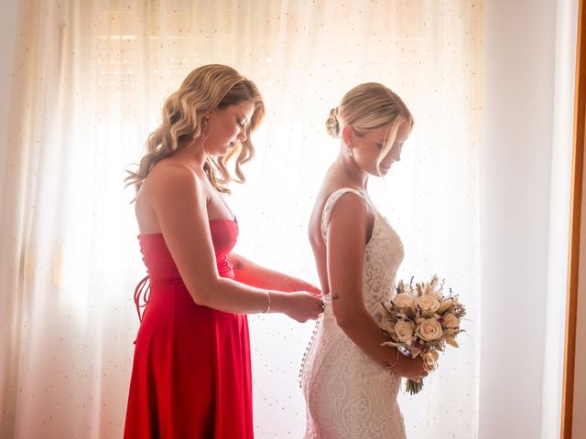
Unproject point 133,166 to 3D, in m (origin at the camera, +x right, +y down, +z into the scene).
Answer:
(-0.78, -0.26, 2.82)

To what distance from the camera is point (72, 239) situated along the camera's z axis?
2.80 m

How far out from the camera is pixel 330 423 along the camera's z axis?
1830 mm

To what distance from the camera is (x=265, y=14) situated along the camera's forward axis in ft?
8.96

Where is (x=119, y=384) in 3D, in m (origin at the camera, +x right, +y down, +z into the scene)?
(-0.84, 0.80, 2.79)

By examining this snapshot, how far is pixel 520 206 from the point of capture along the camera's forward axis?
107 inches

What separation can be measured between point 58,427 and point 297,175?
168 cm

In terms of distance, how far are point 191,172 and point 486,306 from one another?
1635 mm

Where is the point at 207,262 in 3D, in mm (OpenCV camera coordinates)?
(-271, 135, 1838)

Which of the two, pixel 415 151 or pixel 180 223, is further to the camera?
pixel 415 151

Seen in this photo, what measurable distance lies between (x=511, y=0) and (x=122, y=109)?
1.89m

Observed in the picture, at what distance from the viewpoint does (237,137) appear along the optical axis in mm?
2096

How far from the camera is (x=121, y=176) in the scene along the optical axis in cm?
280

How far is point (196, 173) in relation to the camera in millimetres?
1988

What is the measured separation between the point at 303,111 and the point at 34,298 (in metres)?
1.57

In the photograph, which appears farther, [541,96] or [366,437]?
[541,96]

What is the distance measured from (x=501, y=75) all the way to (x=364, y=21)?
686mm

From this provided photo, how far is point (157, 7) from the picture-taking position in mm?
2756

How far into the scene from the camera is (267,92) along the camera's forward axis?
2729mm

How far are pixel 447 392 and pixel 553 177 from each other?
1095 mm
